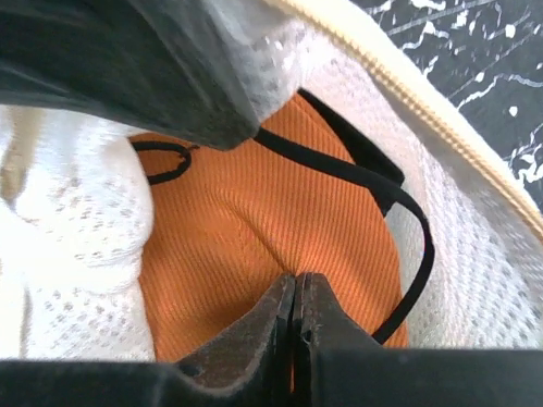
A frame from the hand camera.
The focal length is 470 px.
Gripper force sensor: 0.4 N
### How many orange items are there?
One

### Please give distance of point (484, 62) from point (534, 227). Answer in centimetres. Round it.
It comes to 22 centimetres.

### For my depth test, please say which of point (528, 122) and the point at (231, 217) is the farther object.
Point (528, 122) sits farther back.

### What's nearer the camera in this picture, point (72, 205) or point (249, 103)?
Point (249, 103) sits closer.

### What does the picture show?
A dark gripper reaches toward a ribbed orange fabric item with black straps, surrounded by white mesh material on a black surface with white veins.

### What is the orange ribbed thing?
A piece of fabric, likely clothing

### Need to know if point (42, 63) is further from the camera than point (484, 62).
No

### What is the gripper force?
The gripper force is 0.4 N.

